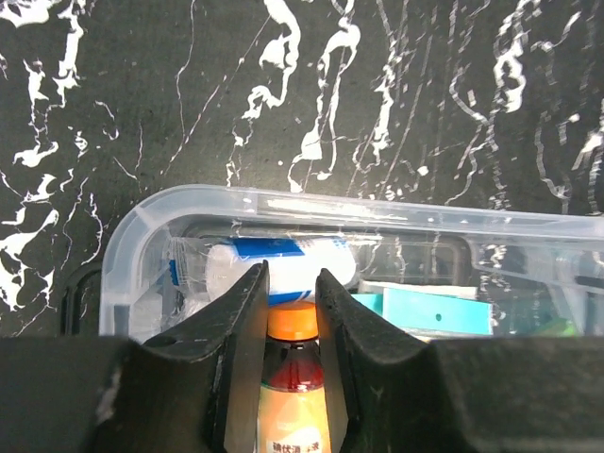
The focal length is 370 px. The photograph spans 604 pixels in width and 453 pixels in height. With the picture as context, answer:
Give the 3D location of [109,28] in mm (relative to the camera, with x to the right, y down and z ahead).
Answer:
(-105, -114, 208)

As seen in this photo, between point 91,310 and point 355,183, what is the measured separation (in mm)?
176

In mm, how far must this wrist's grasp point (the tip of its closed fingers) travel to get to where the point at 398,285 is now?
92

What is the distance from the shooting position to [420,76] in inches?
9.85

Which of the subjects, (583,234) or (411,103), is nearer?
(583,234)

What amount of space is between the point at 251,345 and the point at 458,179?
21.1 cm

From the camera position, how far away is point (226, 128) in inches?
8.78

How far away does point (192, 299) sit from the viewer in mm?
211

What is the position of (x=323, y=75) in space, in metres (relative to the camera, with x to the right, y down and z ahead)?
(0.018, -0.098, 0.235)

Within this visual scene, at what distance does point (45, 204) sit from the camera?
20.2 cm

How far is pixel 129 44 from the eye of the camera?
8.27 inches

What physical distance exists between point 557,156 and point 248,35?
240 mm

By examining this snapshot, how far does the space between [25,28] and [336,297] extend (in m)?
0.224

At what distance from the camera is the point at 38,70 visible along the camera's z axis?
7.88 inches

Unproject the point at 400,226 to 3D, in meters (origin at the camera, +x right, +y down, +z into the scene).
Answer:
(0.033, -0.001, 0.115)

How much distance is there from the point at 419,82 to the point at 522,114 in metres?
0.086

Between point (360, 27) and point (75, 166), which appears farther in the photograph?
point (360, 27)

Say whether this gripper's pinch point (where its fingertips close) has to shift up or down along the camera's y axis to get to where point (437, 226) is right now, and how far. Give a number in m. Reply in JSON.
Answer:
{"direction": "up", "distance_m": 0.020}

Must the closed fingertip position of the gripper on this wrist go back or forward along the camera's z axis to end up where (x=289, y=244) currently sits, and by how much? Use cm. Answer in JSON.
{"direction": "forward", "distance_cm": 5.2}

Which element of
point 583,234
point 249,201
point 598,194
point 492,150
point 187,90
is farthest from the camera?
point 598,194

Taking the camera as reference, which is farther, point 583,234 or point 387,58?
point 387,58

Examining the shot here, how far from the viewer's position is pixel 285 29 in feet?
0.753

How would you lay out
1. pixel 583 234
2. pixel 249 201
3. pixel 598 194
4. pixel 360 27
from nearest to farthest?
pixel 249 201
pixel 583 234
pixel 360 27
pixel 598 194

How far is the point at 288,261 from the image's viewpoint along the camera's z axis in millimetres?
198

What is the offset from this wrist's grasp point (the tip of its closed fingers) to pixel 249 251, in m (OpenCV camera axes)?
(-0.022, -0.007, 0.043)

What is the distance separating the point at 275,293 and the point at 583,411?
16.8 centimetres

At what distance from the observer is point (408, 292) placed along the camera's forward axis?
210 mm
